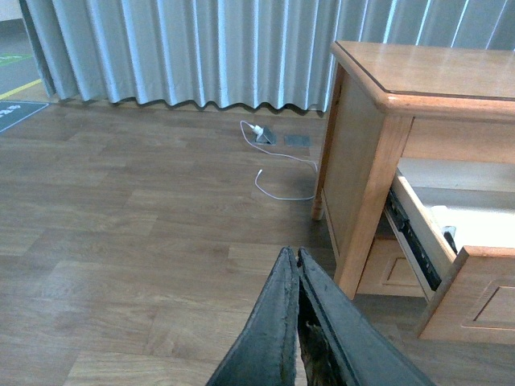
- The drawer at (463, 271): left or right of the hand?
- Aligning the TCP with the drawer at (463, 271) requires a shift to the right.
- Along the approach direction, how far must the gripper still advance to reach the drawer at (463, 271), in cm?
- Projected onto the approach axis, the distance from the fingertips to the drawer at (463, 271) comes to 15.4 cm.
